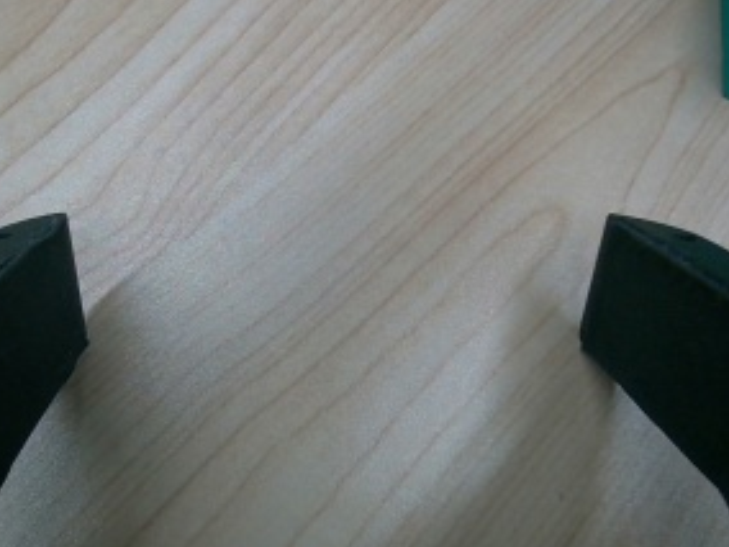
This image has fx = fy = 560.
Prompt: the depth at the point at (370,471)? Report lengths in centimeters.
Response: Its depth is about 9.1 centimeters.

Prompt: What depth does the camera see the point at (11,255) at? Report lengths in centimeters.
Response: It's roughly 6.5 centimeters from the lens.

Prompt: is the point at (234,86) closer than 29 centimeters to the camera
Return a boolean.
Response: True

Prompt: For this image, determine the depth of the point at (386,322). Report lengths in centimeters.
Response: Somewhere near 10.1 centimeters.

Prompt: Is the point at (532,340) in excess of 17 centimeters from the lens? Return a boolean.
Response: False

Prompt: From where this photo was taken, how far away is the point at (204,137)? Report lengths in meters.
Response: Estimated at 0.109 meters.

